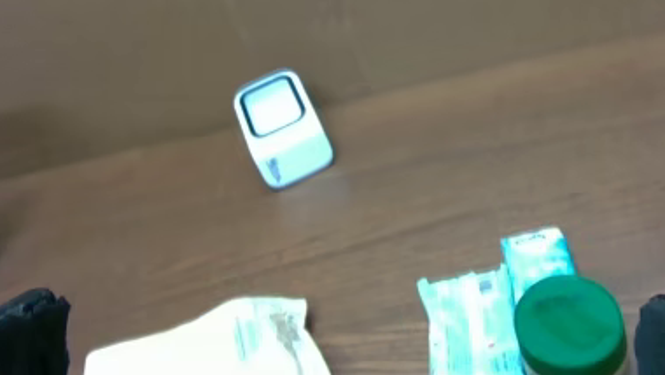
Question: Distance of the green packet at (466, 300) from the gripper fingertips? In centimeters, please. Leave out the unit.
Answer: 38.8

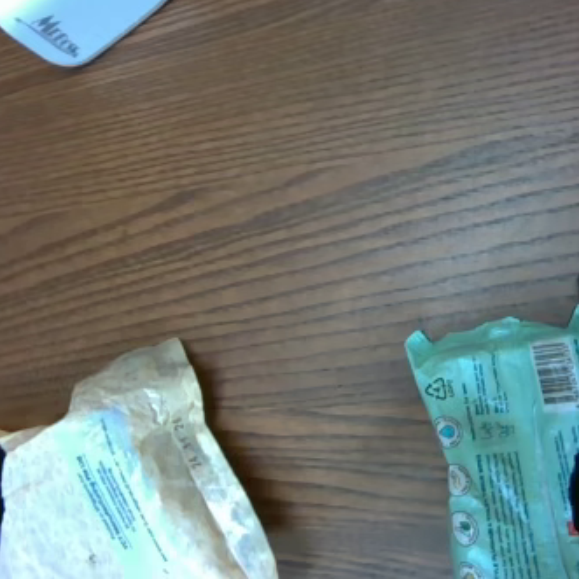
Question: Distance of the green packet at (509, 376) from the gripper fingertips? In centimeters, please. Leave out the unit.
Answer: 16.2

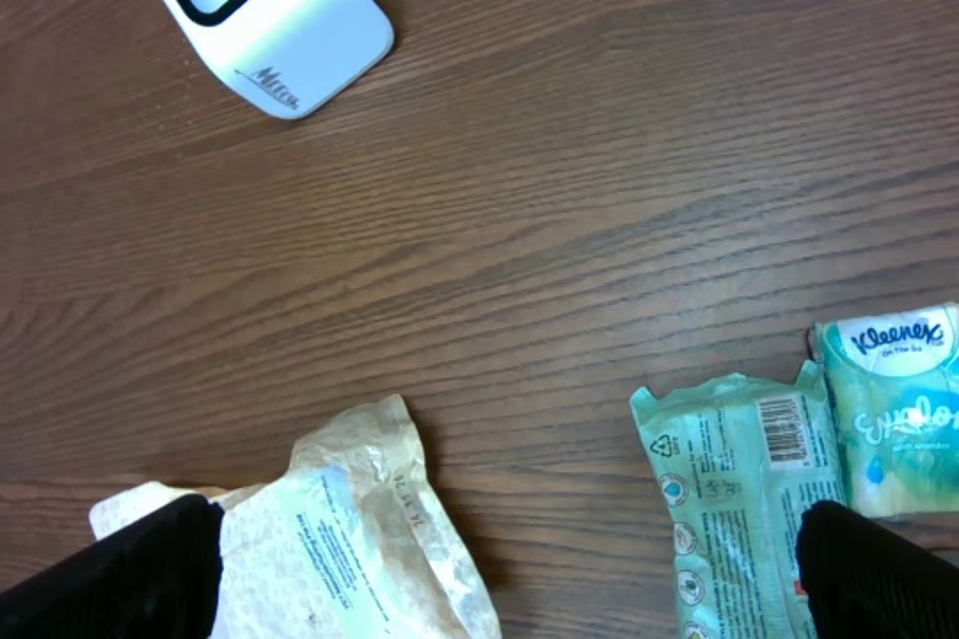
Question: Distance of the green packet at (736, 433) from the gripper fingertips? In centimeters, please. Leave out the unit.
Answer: 16.3

